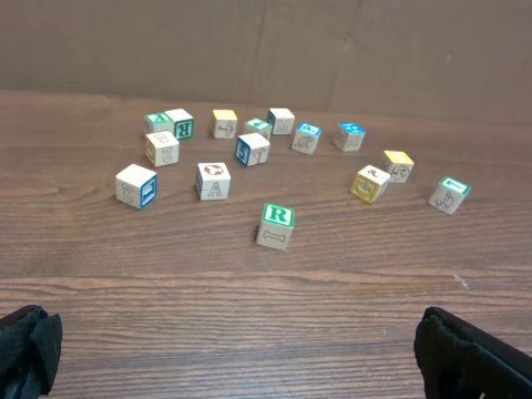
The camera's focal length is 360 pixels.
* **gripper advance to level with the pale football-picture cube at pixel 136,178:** 259 millimeters.
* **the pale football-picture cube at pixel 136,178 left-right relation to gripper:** Left.
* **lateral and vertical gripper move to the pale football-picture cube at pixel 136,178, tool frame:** Left 88 millimeters, down 66 millimeters.
